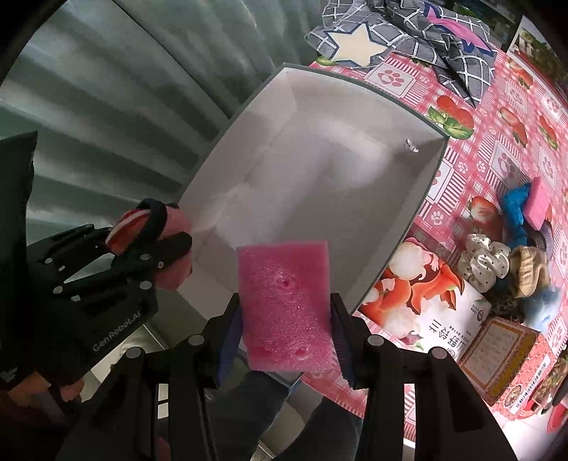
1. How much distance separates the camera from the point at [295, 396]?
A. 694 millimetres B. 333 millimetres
A.
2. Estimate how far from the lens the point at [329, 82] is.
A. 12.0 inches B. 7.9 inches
B.
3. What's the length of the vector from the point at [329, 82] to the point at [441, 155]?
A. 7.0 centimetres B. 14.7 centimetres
B.
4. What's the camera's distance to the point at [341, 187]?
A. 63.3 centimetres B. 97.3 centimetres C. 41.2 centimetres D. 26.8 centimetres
D.
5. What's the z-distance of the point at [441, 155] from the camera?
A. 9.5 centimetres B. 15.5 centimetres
B.
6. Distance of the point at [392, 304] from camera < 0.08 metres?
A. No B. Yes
A.
